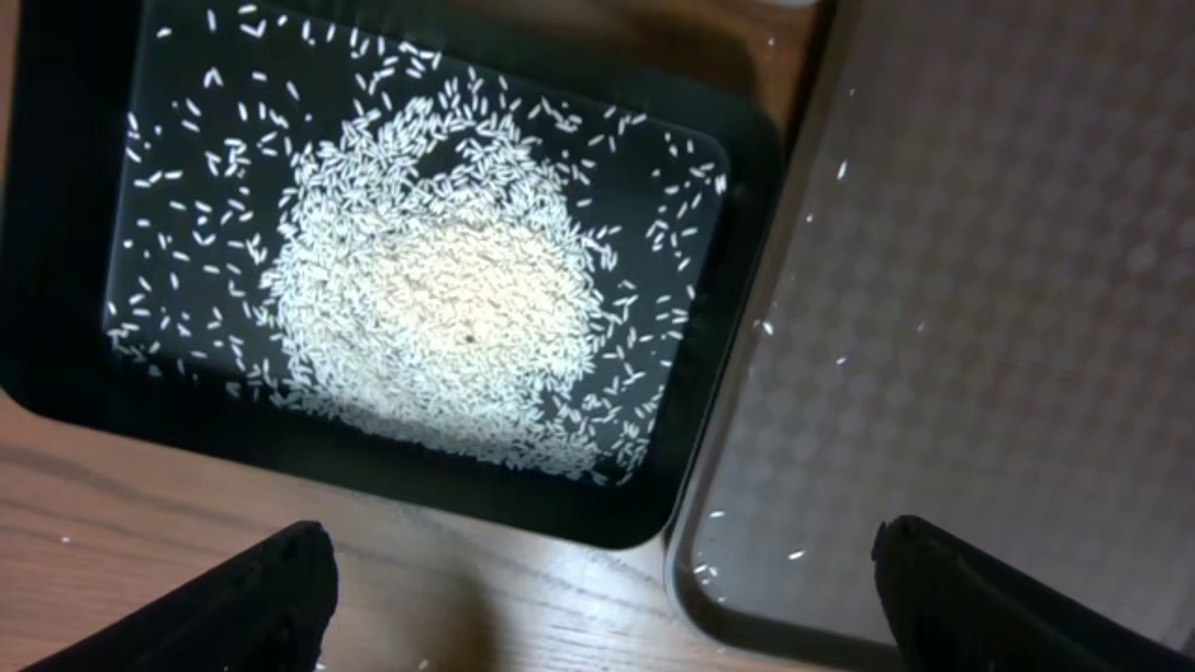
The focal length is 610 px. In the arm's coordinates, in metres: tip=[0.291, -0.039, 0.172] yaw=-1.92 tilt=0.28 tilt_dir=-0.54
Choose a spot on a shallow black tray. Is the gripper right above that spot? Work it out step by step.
Shallow black tray: pixel (64, 381)
Going straight down, the gripper lands at: (576, 341)
Error right in the image ≈ -0.214 m
Error up in the image ≈ -0.016 m
Image right, in the arm's axes = (cos(yaw), sin(yaw)) = (cos(-1.92), sin(-1.92)) = (-0.342, -0.940)
Image up, in the arm's axes = (-sin(yaw), cos(yaw)) = (0.940, -0.342)
Move = error right · image right + error up · image up = -0.214 · (-0.342, -0.940) + (-0.016) · (0.940, -0.342) = (0.058, 0.207) m
Goal = tip + move = (0.291, -0.039) + (0.058, 0.207) = (0.349, 0.168) m
Length of the move = √(0.058² + 0.207²) = 0.215 m
Lined up (within 0.02 m)? 0.215 ≥ 0.02, so no
